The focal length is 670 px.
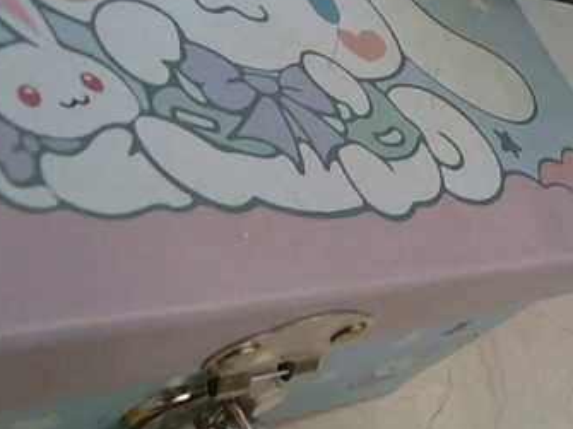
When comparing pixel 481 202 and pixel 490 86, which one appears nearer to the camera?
pixel 481 202

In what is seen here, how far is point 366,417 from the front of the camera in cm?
15.7

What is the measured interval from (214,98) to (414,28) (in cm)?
5.0

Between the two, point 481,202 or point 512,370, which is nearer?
point 481,202

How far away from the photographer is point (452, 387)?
0.178 meters

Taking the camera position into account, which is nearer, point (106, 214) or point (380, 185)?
point (106, 214)

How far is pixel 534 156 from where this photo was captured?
0.110 metres

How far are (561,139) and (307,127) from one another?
0.062m

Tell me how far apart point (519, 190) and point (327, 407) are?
0.070 meters

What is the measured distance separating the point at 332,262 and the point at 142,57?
29 mm

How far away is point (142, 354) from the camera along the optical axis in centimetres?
6.1

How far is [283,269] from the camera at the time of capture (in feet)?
0.216

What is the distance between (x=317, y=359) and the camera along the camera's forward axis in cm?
8.4

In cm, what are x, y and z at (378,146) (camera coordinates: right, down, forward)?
(1.2, -0.9, 8.7)

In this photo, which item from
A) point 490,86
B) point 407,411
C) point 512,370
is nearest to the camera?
point 490,86

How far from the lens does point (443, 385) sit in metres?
0.176

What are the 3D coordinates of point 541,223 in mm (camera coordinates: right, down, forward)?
(39, 1, 99)

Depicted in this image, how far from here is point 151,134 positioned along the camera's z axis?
6.7cm

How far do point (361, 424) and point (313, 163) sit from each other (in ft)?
0.314

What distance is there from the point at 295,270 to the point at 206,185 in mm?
12

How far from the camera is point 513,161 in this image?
10.5 centimetres

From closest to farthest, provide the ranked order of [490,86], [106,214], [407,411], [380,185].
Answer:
[106,214]
[380,185]
[490,86]
[407,411]

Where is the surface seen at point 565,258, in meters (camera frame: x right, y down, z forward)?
(0.042, 0.007, 0.098)
